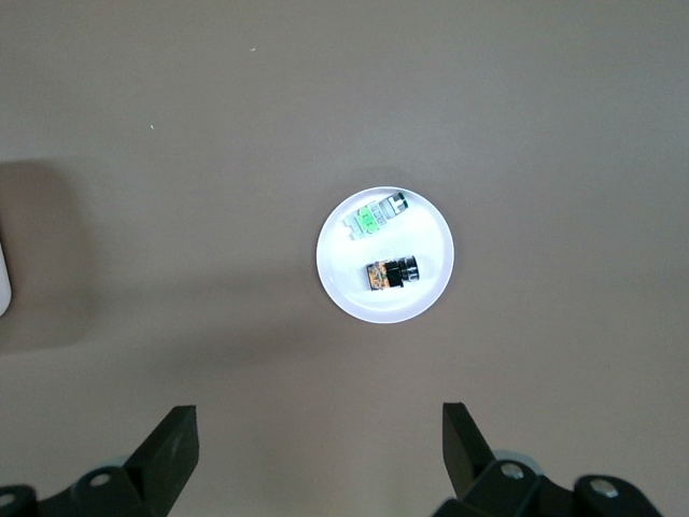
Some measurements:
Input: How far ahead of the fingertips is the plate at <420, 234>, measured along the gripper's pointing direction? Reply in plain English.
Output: It's 41.1 centimeters.
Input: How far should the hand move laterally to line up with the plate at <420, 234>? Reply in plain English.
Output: Should be 11.4 centimeters right.
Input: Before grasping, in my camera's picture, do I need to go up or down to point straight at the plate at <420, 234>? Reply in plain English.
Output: Up, in its own frame.
